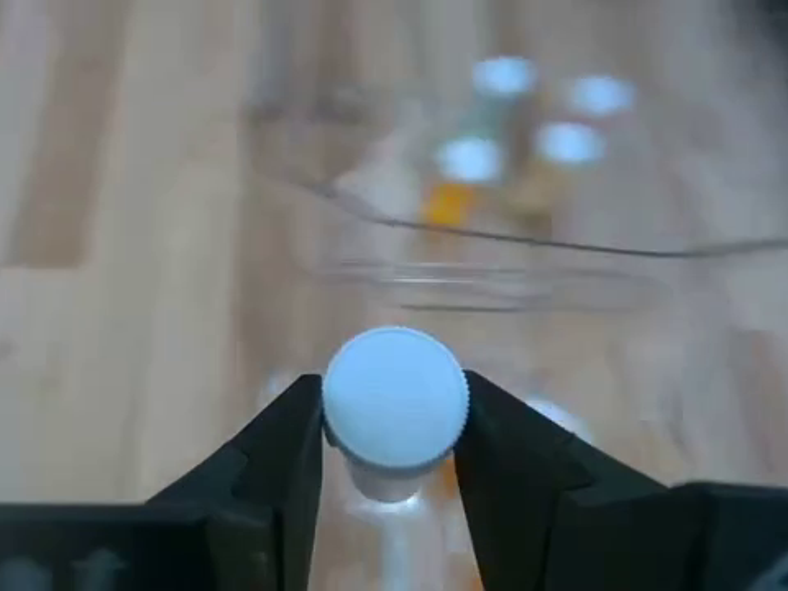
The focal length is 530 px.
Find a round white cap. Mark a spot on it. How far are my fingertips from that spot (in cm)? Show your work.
Where the fingertips would meet: at (370, 389), depth ≈ 10.9 cm
Round white cap: at (393, 383), depth ≈ 9.8 cm
Ahead = object depth − fingertip depth = 9.8 − 10.9 = -1.1 cm
Right of the fingertips ≈ 0.3 cm
Down from the fingertips ≈ -0.3 cm
Total distance = √(ahead² + right² + down²) = √((-1.1)² + 0.3² + (-0.3)²) = 1.2 cm
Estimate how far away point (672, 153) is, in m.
0.372
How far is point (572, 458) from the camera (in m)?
0.066
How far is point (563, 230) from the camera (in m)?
0.342
